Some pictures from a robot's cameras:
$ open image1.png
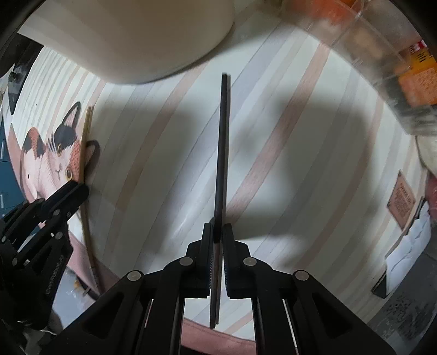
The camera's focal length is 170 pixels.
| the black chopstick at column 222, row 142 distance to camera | 12.1 cm |
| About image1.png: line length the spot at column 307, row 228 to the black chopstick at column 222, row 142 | 9.6 cm |
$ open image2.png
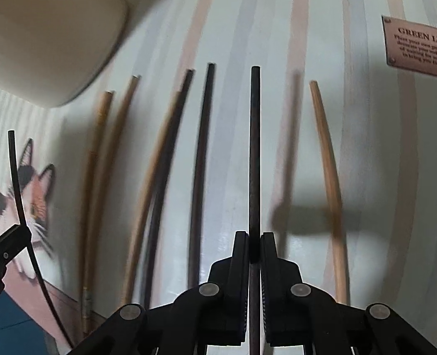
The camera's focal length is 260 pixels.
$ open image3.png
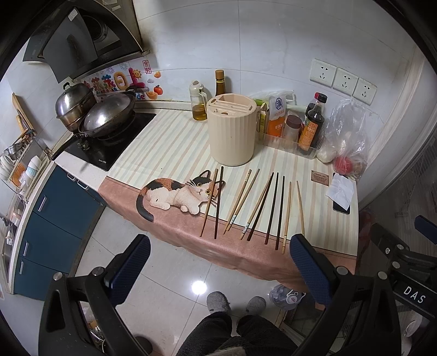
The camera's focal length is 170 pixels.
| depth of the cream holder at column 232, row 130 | 43.8 cm |
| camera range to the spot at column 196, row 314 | 89.7 cm |
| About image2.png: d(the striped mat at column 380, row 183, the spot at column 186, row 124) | 13.2 cm |
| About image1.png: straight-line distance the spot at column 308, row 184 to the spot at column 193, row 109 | 10.5 cm |
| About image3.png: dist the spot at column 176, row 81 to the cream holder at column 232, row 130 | 47.4 cm |
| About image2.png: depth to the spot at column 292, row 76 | 15.5 cm |
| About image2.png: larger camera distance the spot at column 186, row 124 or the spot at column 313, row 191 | the spot at column 186, row 124 |
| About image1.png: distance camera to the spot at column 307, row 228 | 12.3 cm |
